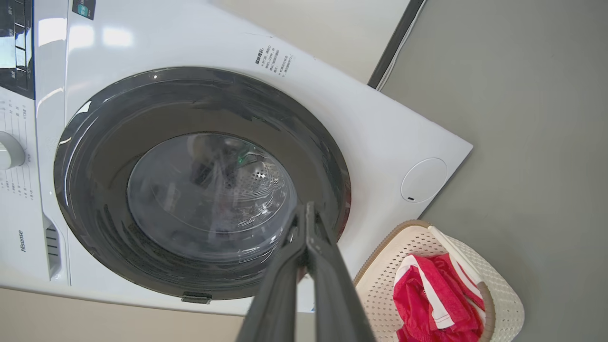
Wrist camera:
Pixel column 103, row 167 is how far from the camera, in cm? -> Pixel column 103, row 167 sits about 32.1 cm away.
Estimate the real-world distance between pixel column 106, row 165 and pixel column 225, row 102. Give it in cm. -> 19.9 cm
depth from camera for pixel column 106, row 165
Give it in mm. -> Roughly 321 mm.
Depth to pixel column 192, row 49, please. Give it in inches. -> 11.5 in from the camera.
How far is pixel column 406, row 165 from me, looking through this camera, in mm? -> I'd estimate 419 mm.
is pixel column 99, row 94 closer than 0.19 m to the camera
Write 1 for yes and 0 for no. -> 0
